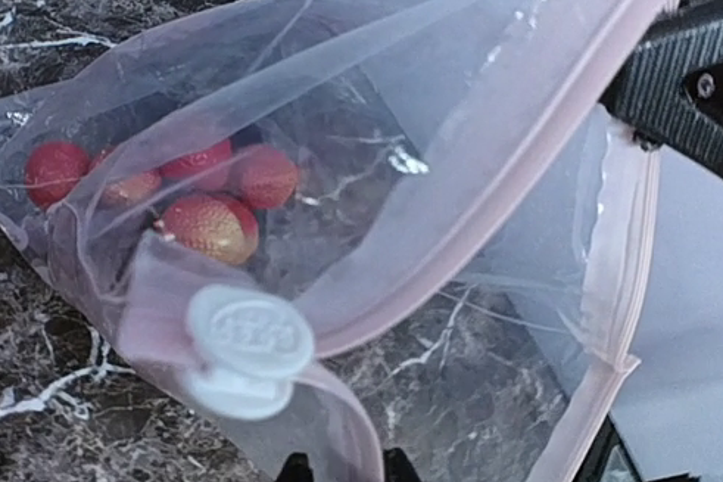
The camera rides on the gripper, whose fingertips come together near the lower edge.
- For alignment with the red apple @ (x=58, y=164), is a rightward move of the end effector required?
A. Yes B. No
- B. No
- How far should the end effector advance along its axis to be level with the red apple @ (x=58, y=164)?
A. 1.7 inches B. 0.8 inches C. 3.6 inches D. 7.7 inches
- D. 7.7 inches
